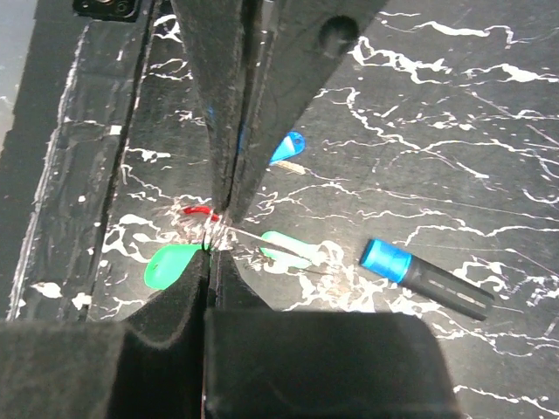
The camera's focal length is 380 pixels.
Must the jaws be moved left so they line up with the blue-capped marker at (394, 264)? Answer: no
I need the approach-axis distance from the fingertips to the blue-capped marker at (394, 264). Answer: Estimated 8.1 cm.
